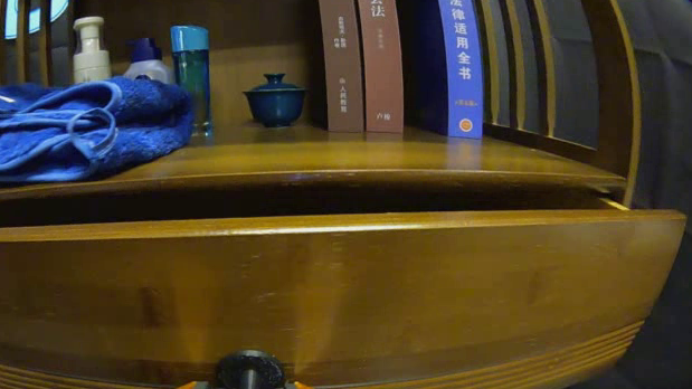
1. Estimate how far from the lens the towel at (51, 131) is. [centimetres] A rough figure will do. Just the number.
15
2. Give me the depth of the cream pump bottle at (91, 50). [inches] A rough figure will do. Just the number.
12
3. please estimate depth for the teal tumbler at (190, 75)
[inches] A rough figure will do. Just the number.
13
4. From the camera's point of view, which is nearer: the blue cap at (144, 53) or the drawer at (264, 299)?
drawer
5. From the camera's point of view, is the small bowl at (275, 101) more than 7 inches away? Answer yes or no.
yes
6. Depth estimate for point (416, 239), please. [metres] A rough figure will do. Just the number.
0.13
